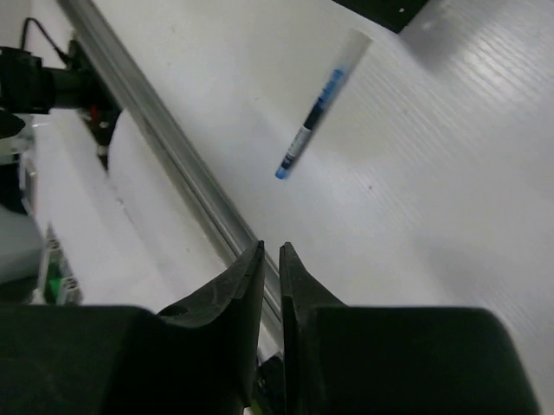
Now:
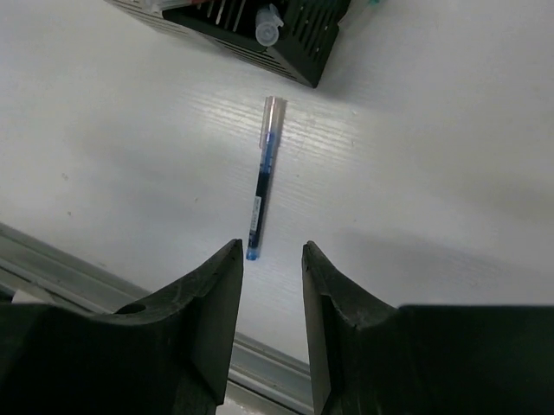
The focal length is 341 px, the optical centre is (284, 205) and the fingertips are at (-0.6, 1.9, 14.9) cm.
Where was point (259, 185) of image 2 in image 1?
[310, 117]
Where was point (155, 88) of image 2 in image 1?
out of view
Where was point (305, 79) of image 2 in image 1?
[386, 21]
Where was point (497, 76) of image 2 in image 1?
out of view
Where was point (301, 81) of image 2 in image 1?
[384, 23]
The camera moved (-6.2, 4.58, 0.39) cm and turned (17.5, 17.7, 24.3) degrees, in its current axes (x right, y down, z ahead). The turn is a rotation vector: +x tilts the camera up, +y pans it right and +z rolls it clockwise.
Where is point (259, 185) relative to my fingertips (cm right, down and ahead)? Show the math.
Match in image 1: (310, 117)
Lens distortion: small
Corrected for the turn = (310, 117) rotated by (-17.5, -17.7, -24.3) degrees = (189, 239)
Shift in x = 189 − 259 = -70 px
Pixels from centre = 189 − 284 = -95 px
Depth = (focal length × move right − pixels from centre × move ahead) ÷ shift = (341 × (-6.2) − (-95) × 0.39) ÷ (-70) = (-2114.2 − (-37.05)) ÷ (-70) = -2077.15 ÷ (-70) = 29.7 cm
Right of the camera = (x − centre x) × depth ÷ focal length = (259 − 284) × 29.7 ÷ 341 = -2.2 cm
Down from the camera = (y − centre y) × depth ÷ focal length = (185 − 205) × 29.7 ÷ 341 = -1.7 cm
From the fingertips = (right, down, depth) − fingertips = (-2.2, -1.7, 29.7) − (-0.6, 1.9, 14.9) = (-1.6, -3.6, 14.8) cm
Would the fingertips close on that exact spot? no
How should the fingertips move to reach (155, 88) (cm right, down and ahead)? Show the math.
Match in image 1: out of view, so can't triangulate
Depth by eye ≈ 32.0 cm
Right of the camera = (x − centre x) × depth ÷ focal length = (155 − 284) × 32.0 ÷ 341 = -12.1 cm
Down from the camera = (y − centre y) × depth ÷ focal length = (88 − 205) × 32.0 ÷ 341 = -11.0 cm
From the fingertips = (right, down, depth) − fingertips = (-12.1, -11.0, 32.0) − (-0.6, 1.9, 14.9) = (-11.5, -12.9, 17.1) cm
Would the fingertips close on that exact spot? no
